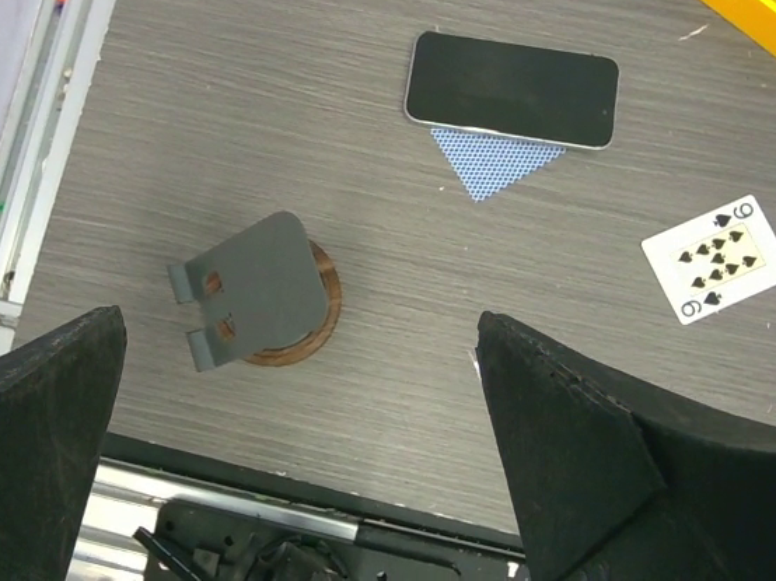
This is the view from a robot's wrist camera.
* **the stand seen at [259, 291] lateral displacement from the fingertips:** 0.025 m left.
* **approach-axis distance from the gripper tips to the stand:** 0.120 m.
